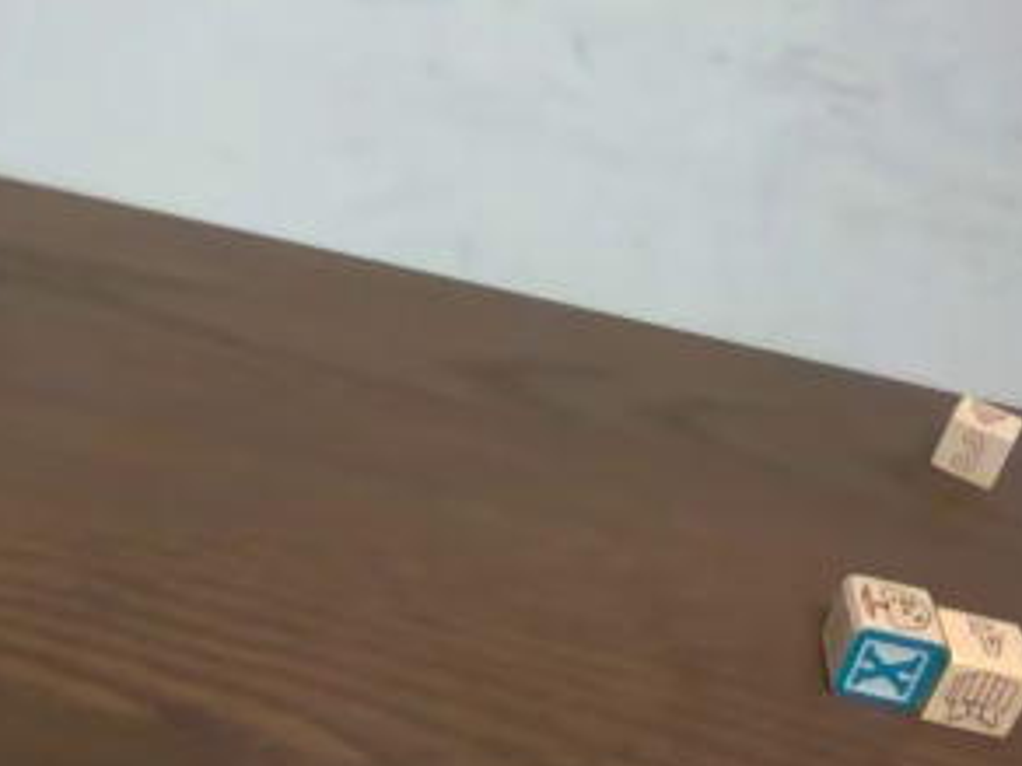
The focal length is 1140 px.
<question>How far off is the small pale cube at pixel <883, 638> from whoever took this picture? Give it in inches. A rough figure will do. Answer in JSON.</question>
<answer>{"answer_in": 15}</answer>
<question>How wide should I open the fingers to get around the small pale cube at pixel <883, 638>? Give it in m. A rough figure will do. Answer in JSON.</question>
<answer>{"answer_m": 0.04}</answer>
